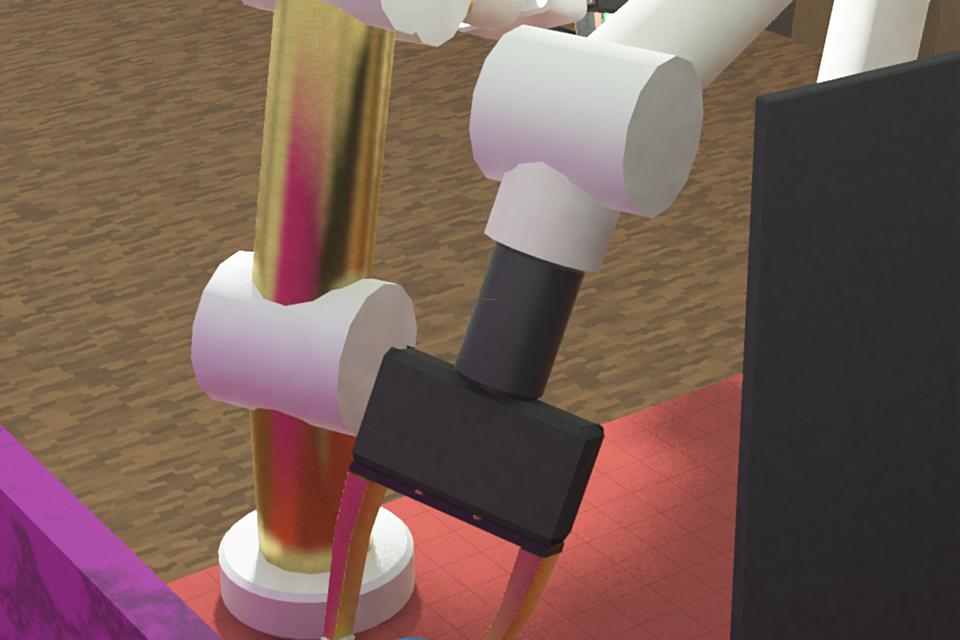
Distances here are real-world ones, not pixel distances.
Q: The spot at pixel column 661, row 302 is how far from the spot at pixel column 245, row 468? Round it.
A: about 0.8 m
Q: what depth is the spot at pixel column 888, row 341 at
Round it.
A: about 1.0 m
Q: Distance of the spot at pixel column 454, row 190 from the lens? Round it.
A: about 3.8 m
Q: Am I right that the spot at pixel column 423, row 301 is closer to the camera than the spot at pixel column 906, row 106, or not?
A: no
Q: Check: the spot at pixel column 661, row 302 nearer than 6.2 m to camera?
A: yes
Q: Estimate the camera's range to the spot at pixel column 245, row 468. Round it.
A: about 3.0 m
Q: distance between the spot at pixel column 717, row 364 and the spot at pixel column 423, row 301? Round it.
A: about 0.5 m
